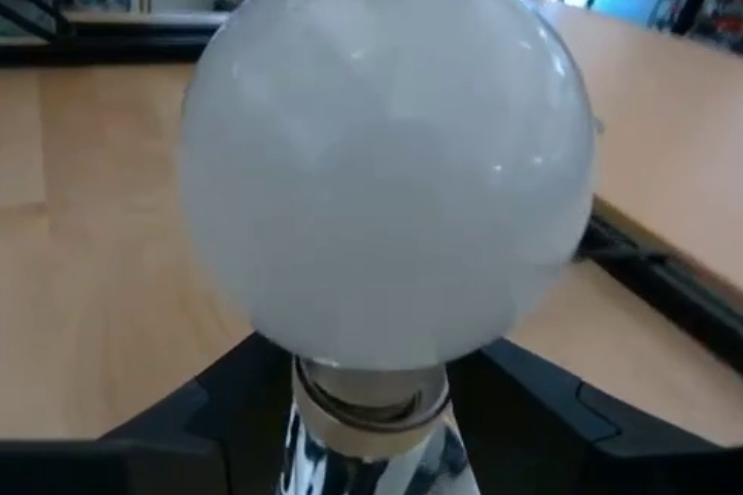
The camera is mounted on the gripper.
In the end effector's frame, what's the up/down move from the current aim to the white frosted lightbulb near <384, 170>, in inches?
1.7 inches up
